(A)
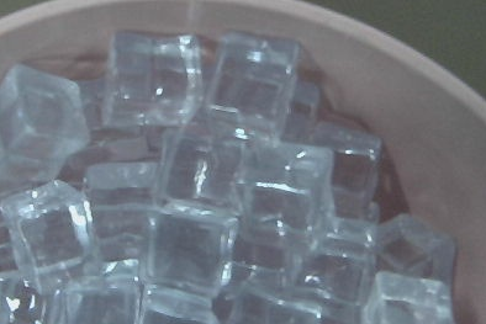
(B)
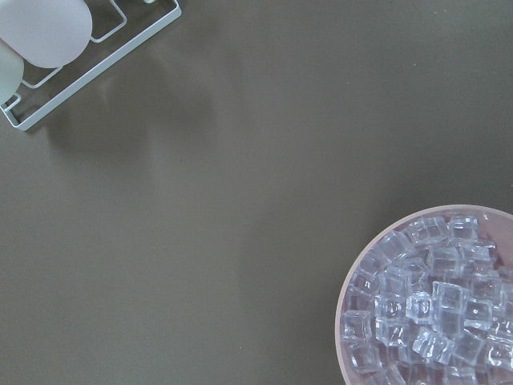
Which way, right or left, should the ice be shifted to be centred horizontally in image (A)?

Right

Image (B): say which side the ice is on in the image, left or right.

Right

